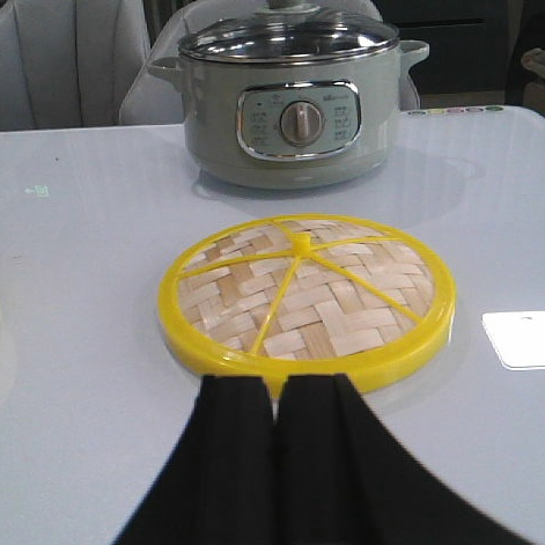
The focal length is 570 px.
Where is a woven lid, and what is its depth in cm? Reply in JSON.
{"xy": [279, 297], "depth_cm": 38.2}
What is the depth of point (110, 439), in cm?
32.7
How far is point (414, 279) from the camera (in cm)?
40.9
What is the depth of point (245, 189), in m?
0.64
